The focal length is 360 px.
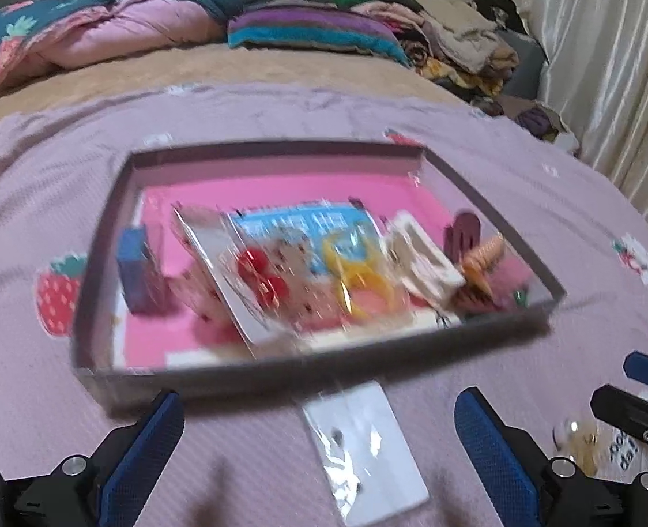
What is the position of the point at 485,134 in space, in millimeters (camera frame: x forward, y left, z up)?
(576, -295, 243)

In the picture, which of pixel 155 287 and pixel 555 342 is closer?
pixel 155 287

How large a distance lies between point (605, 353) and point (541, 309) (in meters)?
0.099

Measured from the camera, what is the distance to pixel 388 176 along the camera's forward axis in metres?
0.372

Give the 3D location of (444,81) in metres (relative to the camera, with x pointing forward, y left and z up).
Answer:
(1.525, -0.590, 0.914)

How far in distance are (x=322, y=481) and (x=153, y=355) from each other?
0.113 m

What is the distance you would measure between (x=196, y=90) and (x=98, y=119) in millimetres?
170

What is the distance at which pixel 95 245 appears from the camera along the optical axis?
18.6 cm

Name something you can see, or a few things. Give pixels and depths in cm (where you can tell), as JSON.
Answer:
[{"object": "white clip", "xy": [424, 260], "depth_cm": 23.0}, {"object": "grey tray", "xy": [317, 373], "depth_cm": 16.6}, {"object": "red-bead earring card", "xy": [253, 283], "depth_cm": 17.7}, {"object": "yellow ring", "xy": [357, 271]}, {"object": "open pink floor", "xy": [293, 191], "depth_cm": 31.9}]

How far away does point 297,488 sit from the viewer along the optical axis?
136 millimetres

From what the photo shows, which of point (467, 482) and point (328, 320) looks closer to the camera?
point (467, 482)

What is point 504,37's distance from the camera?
1.522 meters

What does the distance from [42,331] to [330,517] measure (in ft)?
0.651

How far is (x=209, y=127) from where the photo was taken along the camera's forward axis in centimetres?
40.0

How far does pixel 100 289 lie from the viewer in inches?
7.09

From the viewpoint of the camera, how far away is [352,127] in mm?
453

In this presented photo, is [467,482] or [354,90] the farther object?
[354,90]

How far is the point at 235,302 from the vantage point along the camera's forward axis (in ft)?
0.552
